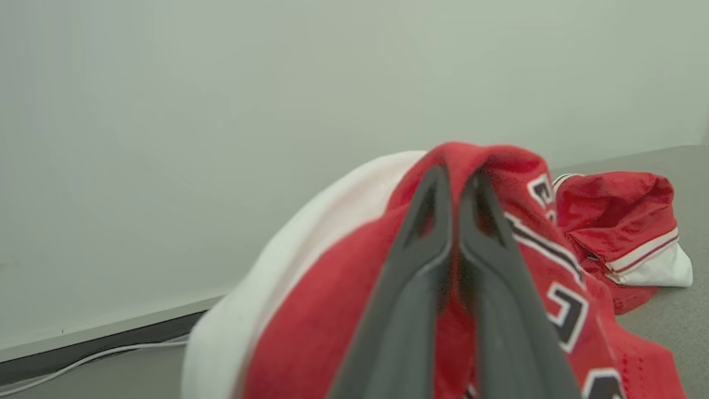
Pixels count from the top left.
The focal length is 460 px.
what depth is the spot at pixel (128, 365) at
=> ~82.2cm
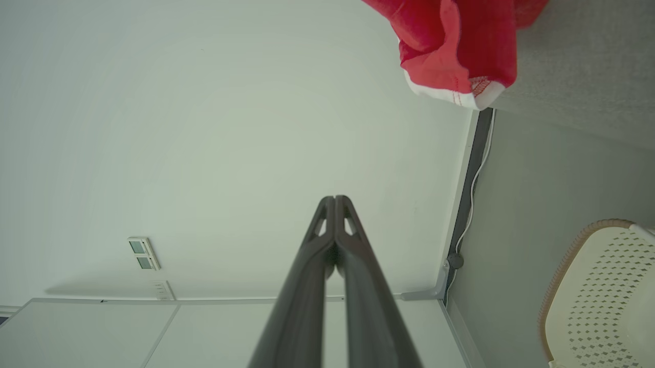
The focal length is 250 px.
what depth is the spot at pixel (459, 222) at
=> ~85.5cm
